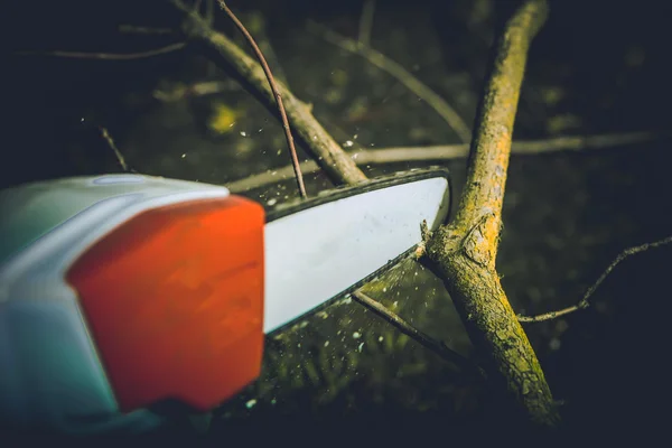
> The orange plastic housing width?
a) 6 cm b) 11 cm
b
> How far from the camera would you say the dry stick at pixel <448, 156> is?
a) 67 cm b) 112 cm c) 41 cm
a
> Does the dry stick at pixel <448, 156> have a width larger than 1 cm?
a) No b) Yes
b
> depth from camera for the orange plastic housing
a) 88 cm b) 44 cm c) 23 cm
c
